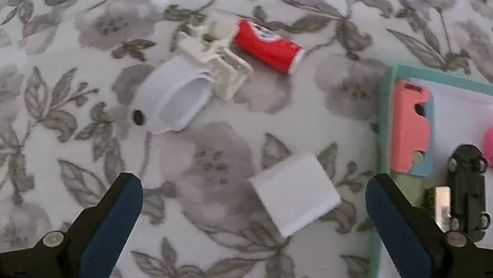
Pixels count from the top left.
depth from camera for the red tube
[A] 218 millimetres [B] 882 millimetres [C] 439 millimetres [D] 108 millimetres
[A] 218 millimetres
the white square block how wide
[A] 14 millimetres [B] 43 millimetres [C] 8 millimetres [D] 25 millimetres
[B] 43 millimetres
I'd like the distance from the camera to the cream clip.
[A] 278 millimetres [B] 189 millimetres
[B] 189 millimetres
